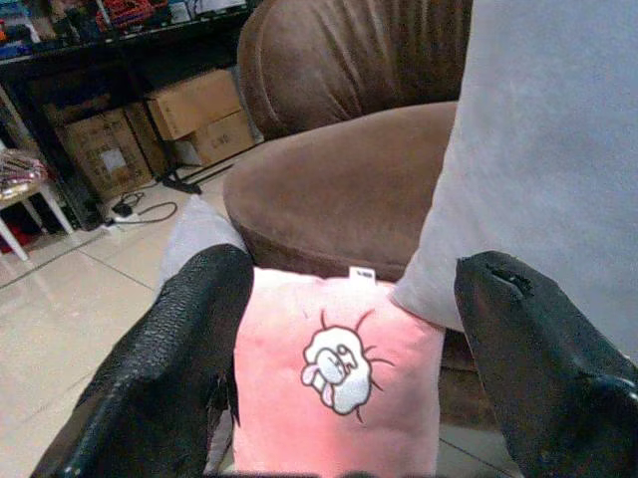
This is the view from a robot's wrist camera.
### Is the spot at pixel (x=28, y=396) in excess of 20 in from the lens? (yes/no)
yes

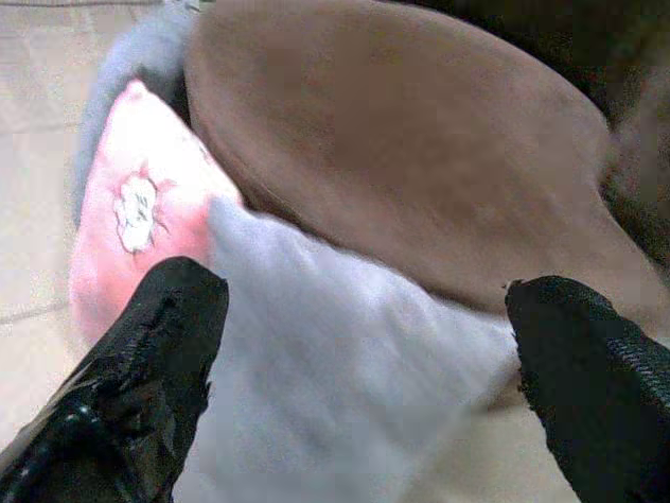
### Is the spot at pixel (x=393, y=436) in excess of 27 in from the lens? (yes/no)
no

